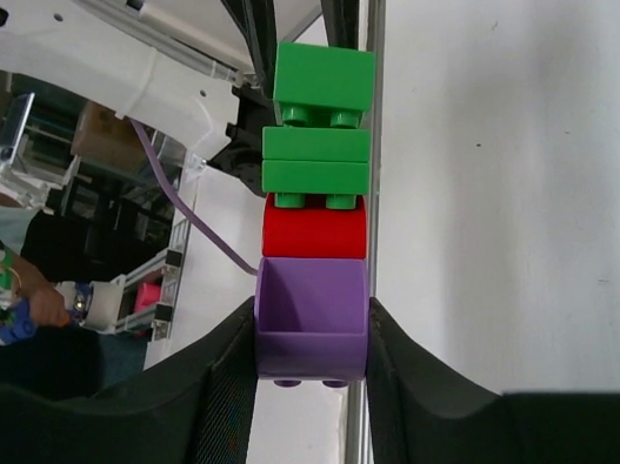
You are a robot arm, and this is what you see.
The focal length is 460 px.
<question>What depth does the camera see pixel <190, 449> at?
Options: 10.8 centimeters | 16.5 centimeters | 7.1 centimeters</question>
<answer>7.1 centimeters</answer>
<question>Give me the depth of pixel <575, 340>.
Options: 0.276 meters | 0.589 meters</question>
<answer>0.276 meters</answer>
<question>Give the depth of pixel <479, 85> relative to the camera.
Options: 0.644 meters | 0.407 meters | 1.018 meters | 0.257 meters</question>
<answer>0.407 meters</answer>
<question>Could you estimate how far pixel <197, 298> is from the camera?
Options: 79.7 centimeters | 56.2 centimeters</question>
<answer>79.7 centimeters</answer>
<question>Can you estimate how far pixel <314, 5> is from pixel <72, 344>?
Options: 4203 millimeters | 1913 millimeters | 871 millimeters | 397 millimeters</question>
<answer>871 millimeters</answer>
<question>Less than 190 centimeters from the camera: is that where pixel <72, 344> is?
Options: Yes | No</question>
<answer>Yes</answer>
